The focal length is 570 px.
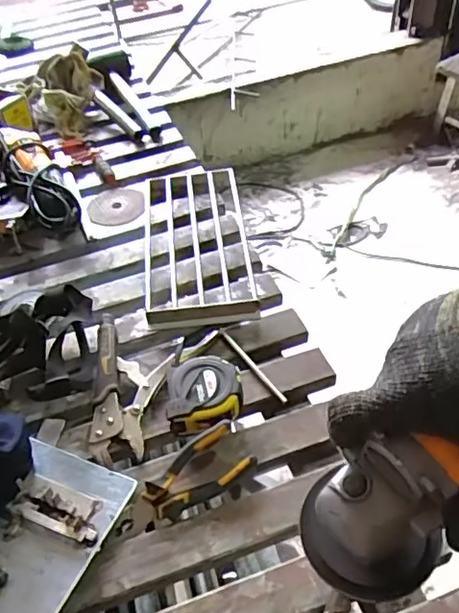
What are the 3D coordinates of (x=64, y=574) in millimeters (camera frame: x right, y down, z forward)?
(-154, 251, 516)

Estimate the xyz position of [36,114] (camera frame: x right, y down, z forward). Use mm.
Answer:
(-379, -374, 1122)

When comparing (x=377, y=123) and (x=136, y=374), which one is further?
(x=377, y=123)

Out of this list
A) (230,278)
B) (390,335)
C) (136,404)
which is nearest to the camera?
(136,404)

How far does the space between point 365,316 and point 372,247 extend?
0.938 feet

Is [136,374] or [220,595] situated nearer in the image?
[220,595]

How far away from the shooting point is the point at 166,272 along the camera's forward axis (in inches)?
32.56

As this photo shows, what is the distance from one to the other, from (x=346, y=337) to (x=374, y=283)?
214 mm

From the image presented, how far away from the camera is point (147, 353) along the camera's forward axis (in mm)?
730

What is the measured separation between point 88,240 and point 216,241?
0.673ft

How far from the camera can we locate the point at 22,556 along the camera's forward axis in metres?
0.53

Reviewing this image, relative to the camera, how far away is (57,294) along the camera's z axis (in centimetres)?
71.3

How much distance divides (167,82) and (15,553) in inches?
88.58

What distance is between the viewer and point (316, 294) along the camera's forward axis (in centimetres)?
202.7

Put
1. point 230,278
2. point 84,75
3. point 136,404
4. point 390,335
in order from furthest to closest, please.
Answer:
1. point 390,335
2. point 84,75
3. point 230,278
4. point 136,404

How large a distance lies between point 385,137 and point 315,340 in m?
1.12

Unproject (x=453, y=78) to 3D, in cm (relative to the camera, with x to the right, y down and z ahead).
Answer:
(81.9, -83.2, 217.1)

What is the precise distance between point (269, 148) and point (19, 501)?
2203 millimetres

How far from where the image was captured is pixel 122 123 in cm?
110.7

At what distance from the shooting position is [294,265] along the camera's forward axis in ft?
6.82

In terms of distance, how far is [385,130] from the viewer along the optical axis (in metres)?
2.62

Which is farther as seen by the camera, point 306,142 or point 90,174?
point 306,142

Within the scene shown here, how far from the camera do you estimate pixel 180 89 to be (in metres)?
2.34
